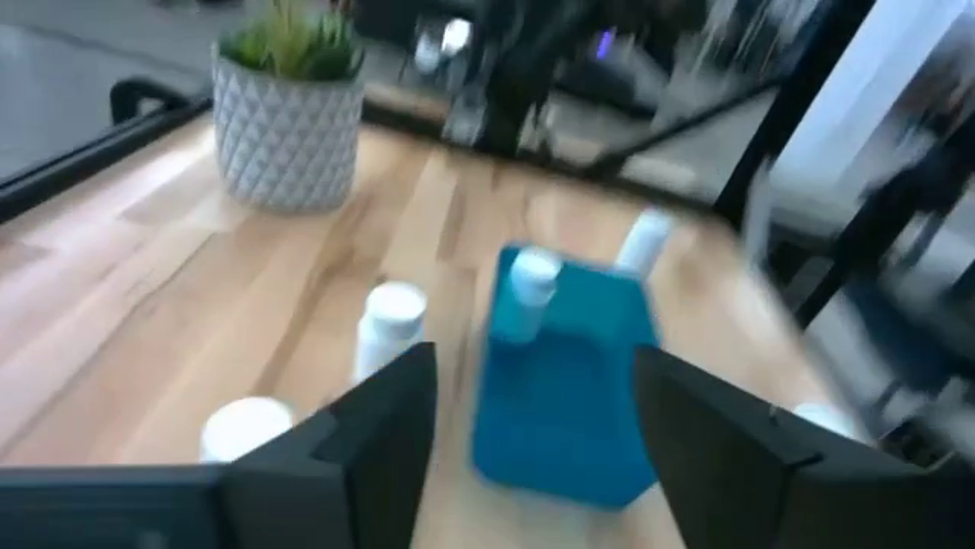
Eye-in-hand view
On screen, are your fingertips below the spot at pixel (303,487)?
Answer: No.
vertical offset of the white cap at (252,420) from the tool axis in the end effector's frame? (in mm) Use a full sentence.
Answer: The TCP, moving up or down in the gripper's frame to center on the white cap at (252,420), needs to go 84 mm down.
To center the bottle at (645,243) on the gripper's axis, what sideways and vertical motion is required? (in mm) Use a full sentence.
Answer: The in-plane displacement from the gripper axis to the bottle at (645,243) amounts to 144 mm to the right and 80 mm down.
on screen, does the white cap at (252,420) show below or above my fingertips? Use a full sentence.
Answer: The white cap at (252,420) appears below the fingertips in the image.
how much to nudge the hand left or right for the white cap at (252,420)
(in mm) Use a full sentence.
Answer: Compared with the fingertips, the white cap at (252,420) sits off to the side by 122 mm to the left.
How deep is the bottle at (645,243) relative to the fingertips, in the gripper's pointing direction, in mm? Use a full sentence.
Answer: The approach depth from the fingertips to the bottle at (645,243) is about 386 mm.
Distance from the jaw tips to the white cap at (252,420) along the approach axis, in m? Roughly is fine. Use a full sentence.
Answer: The forward distance from the fingertips along the approach axis to the white cap at (252,420) is 0.10 m.
